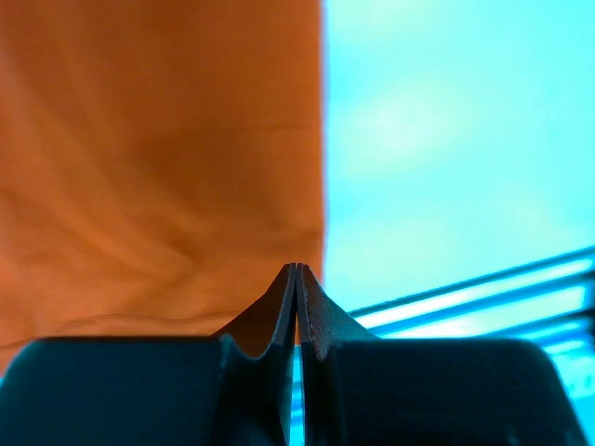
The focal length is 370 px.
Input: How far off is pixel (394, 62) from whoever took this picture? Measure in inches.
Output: Roughly 5.5 in from the viewpoint.
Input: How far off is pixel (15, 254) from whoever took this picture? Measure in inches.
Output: Roughly 6.4 in from the viewpoint.
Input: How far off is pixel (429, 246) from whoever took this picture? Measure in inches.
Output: Roughly 7.4 in from the viewpoint.
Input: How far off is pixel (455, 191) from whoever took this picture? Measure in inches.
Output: Roughly 6.7 in from the viewpoint.
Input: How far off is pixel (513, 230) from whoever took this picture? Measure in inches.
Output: Roughly 7.3 in from the viewpoint.
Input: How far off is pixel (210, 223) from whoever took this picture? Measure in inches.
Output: Roughly 6.5 in from the viewpoint.
